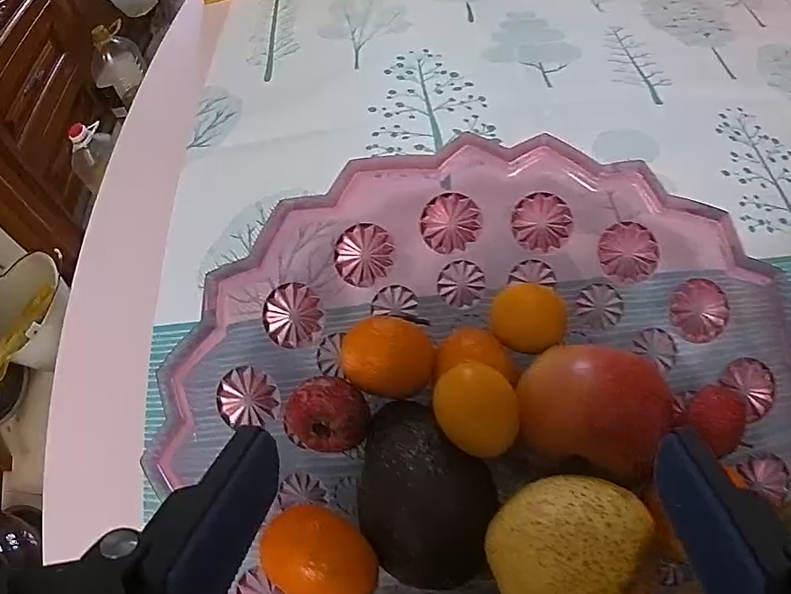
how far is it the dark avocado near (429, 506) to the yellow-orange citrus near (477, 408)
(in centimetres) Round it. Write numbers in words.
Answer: four centimetres
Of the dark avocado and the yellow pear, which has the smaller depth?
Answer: the yellow pear
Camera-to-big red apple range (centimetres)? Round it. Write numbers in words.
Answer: nineteen centimetres
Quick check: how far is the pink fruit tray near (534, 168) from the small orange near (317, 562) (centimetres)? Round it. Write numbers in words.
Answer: nineteen centimetres
